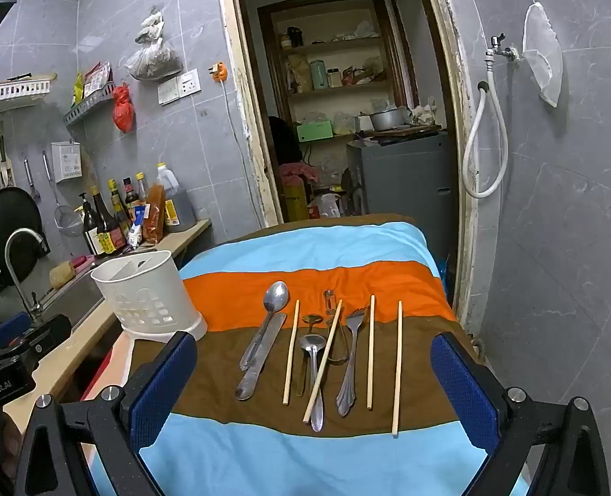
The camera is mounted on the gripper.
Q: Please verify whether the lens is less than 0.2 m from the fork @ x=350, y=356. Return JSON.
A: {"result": false}
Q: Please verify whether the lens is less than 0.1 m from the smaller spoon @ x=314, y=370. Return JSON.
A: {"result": false}
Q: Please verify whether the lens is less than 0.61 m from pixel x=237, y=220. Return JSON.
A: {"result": false}
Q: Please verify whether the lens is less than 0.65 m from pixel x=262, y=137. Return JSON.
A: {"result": false}
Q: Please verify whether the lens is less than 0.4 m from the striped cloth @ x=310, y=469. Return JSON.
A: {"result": true}
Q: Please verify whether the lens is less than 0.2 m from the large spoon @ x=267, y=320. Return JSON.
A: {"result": false}
